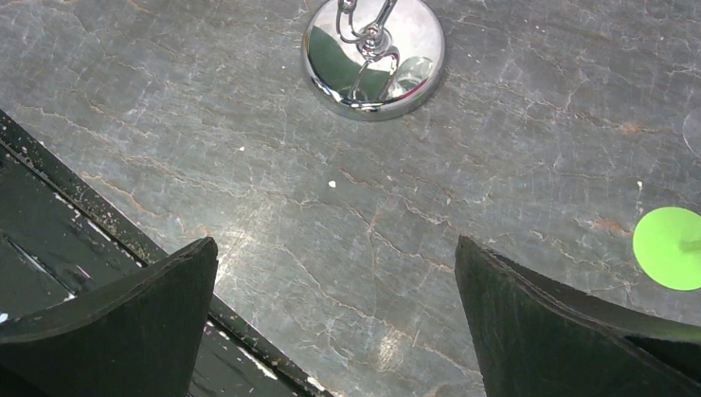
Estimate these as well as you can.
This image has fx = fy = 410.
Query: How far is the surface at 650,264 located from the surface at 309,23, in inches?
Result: approximately 15.5in
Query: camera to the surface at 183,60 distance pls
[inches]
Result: approximately 16.9in
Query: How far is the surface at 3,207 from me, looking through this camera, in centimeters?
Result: approximately 39.8cm
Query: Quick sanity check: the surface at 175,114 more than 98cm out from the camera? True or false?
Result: false
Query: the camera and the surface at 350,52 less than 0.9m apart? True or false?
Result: true
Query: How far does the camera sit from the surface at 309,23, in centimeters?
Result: approximately 41.4cm
